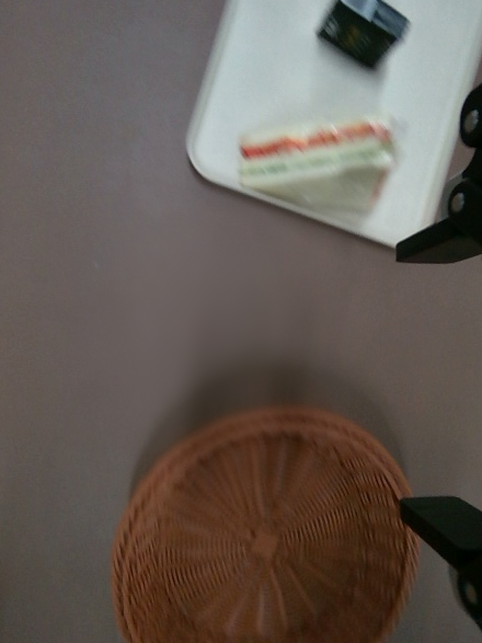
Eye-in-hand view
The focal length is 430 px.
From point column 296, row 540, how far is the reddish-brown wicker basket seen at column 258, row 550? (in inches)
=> 1.6 in
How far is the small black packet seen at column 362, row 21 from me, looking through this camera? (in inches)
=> 15.3 in
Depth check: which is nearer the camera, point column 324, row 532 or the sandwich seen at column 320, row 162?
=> the sandwich seen at column 320, row 162
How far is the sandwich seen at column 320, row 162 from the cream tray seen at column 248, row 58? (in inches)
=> 5.8 in
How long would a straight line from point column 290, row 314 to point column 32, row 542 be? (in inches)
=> 13.1 in
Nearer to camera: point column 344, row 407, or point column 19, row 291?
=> point column 19, row 291
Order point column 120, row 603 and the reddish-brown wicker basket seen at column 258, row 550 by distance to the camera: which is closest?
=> point column 120, row 603
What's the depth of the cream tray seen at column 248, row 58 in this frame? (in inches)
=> 16.4 in
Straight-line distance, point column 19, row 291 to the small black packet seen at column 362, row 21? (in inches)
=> 15.8 in
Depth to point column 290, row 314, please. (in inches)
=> 17.2 in
